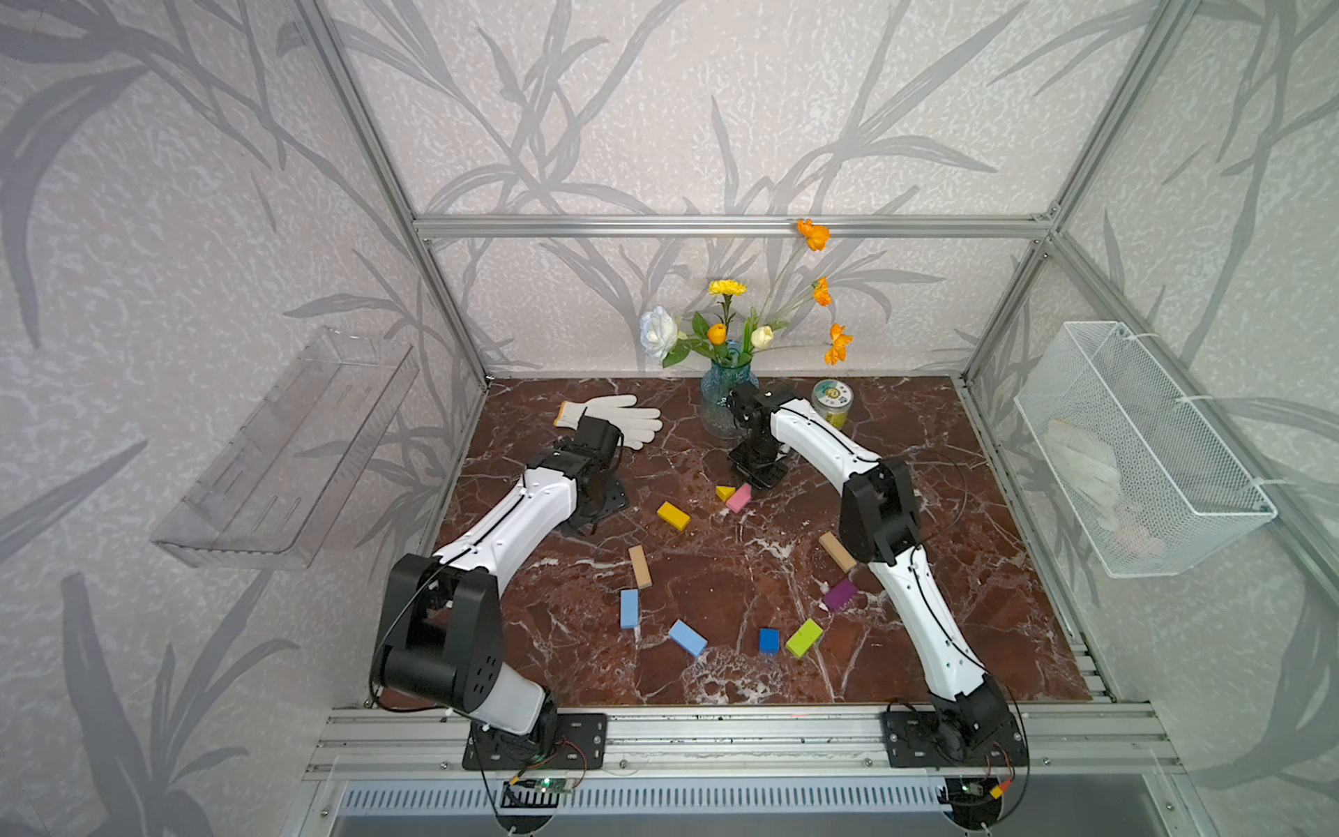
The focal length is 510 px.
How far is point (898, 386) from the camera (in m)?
1.223
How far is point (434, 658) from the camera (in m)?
0.448
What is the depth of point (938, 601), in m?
0.674
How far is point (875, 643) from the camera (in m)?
0.845
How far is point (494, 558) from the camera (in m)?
0.482
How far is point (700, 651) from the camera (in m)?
0.830
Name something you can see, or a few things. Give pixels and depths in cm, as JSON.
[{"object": "yellow rectangular block", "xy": [675, 517], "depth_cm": 98.7}, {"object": "pink rectangular block", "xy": [741, 498], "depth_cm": 100.9}, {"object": "white knit glove", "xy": [638, 426], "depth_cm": 115.1}, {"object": "dark blue cube block", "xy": [770, 639], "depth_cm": 84.9}, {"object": "aluminium front rail", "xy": [644, 741], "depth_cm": 76.3}, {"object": "small green tin can", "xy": [831, 398], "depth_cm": 107.5}]
